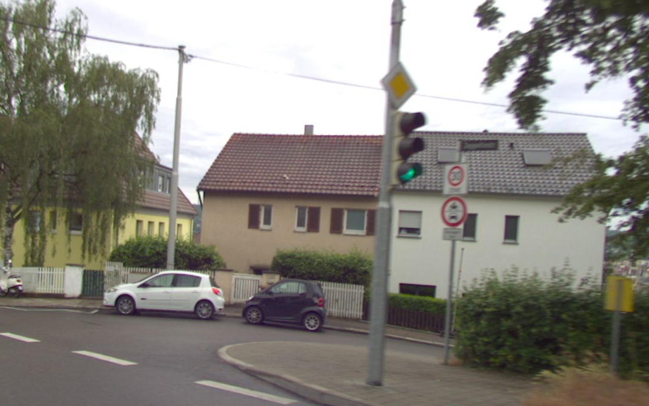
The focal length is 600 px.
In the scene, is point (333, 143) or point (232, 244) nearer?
point (232, 244)

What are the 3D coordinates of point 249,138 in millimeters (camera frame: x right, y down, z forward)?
(-3804, -3208, 30442)

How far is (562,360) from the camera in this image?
10692 mm

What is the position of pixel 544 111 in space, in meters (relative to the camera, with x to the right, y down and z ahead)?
(3.13, -1.26, 9.41)

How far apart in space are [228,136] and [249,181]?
207 inches

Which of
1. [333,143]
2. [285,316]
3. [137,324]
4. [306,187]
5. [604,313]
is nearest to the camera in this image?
[604,313]

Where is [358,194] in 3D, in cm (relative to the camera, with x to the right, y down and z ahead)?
(138, -35, 2564)

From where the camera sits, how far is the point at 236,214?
2632 centimetres

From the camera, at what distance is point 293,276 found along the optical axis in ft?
62.2

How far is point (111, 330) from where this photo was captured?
12115mm

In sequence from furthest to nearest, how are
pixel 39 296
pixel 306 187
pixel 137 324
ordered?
pixel 306 187 > pixel 39 296 > pixel 137 324

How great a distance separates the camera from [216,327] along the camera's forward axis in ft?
50.4

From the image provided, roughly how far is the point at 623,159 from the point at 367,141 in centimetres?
1666

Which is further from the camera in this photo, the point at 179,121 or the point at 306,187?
the point at 306,187

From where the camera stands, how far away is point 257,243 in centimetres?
2610

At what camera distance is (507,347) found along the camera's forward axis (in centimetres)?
1112

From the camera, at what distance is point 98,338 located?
1062cm

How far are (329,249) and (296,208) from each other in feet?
12.5

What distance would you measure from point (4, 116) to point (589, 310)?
21.2 metres

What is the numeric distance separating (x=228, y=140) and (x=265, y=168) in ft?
13.4

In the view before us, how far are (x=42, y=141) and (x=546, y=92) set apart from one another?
1845cm

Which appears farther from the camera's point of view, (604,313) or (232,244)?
(232,244)

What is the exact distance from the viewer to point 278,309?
61.1 ft
